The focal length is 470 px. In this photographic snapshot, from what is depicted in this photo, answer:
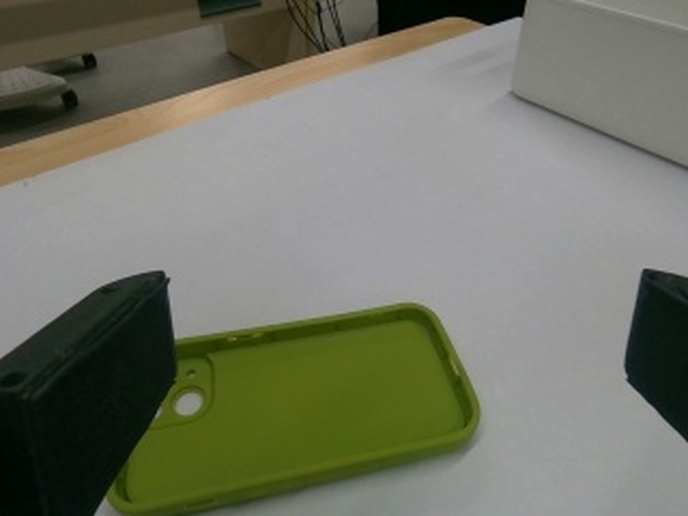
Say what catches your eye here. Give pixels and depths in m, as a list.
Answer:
- case (325, 396): 0.215 m

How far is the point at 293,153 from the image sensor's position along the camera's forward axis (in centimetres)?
36.6

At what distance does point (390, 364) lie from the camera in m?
0.227

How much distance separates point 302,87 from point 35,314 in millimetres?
308

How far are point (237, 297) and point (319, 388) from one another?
0.242 ft

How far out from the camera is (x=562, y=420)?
21.0cm

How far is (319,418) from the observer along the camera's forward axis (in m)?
0.207

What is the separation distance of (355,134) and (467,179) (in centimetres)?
10.3

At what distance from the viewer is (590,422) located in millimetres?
209

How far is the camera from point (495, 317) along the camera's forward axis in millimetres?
252

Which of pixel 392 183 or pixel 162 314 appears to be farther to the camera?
pixel 392 183

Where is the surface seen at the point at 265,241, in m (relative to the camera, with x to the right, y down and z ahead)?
(-0.049, -0.010, 0.292)

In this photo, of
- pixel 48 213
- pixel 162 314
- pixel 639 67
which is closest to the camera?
pixel 162 314

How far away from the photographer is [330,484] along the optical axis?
18.9 cm

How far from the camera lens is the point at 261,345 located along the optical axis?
234mm

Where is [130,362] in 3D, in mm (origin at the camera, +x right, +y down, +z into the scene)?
(-34, 17, 74)

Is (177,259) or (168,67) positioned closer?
(177,259)

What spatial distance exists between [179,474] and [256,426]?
3.5 centimetres
